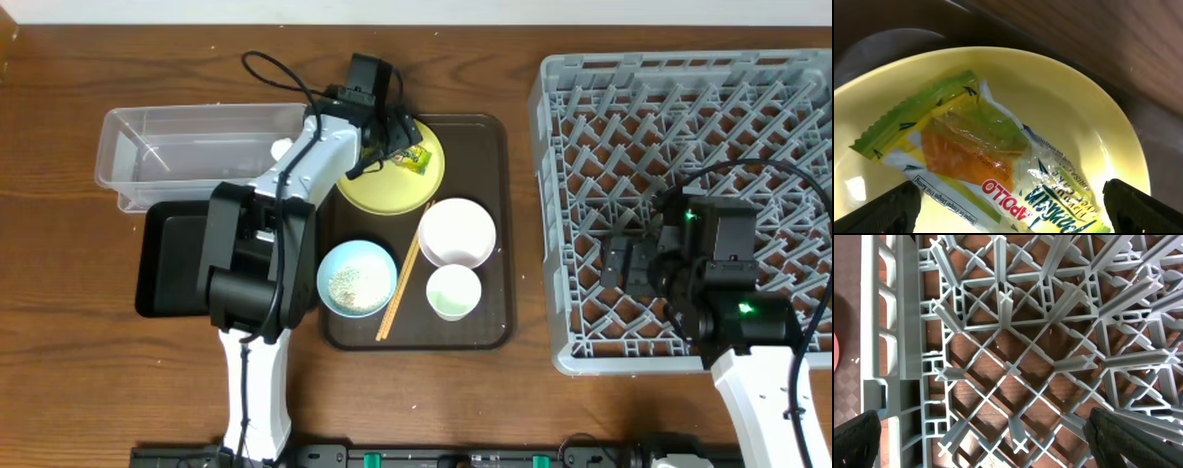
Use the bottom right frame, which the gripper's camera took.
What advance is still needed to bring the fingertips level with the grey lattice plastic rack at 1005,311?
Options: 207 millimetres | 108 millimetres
108 millimetres
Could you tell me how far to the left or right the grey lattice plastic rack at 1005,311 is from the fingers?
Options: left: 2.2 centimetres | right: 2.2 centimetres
right: 2.2 centimetres
